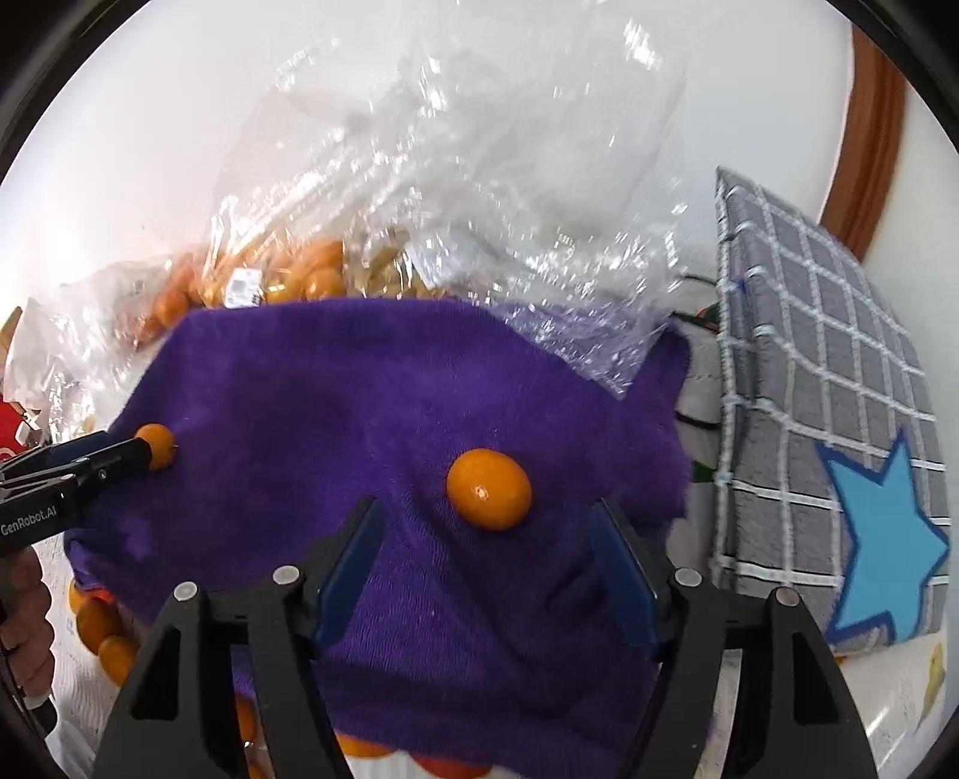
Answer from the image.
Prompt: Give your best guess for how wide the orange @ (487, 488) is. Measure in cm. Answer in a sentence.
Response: The orange @ (487, 488) has a width of 3.6cm.

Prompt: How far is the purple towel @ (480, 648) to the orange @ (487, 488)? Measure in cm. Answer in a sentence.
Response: The straight-line distance between the purple towel @ (480, 648) and the orange @ (487, 488) is 6.5cm.

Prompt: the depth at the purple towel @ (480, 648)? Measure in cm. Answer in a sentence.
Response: The camera is separated from the purple towel @ (480, 648) by 12.1cm.

